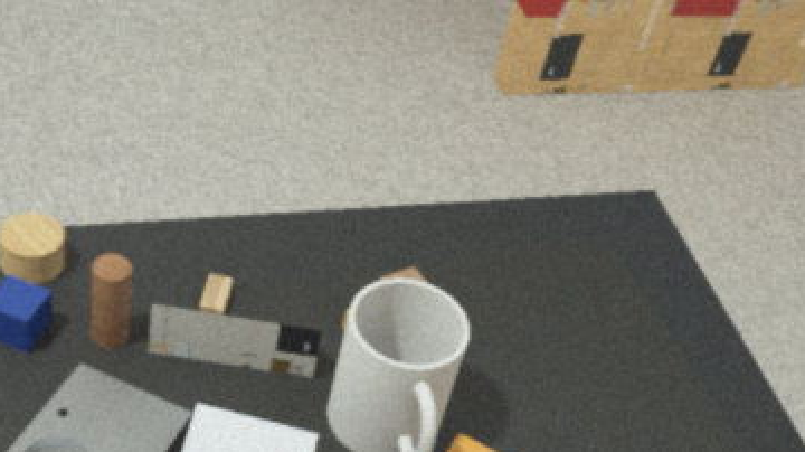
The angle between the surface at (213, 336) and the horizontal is 90 degrees.
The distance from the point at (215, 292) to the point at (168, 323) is 0.072 m.
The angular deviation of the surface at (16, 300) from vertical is 90 degrees.
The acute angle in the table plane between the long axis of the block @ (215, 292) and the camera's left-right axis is 83 degrees.
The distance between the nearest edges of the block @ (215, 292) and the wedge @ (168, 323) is 0.010 m.
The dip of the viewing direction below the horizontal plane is 42 degrees.
